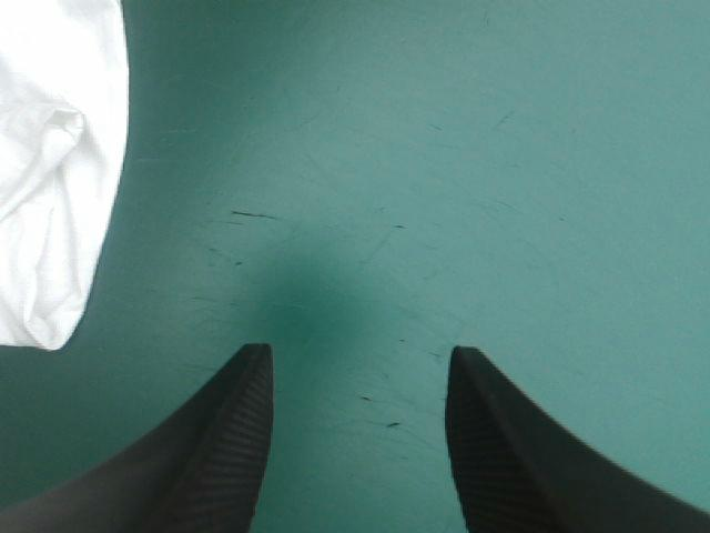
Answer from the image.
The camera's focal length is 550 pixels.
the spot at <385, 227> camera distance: 278 millimeters.
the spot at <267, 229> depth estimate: 272 millimeters.
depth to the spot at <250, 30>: 275 millimeters.
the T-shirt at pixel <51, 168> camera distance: 244 millimeters.
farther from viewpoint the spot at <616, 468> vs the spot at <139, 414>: The spot at <139, 414>.
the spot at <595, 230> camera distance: 290 millimeters.
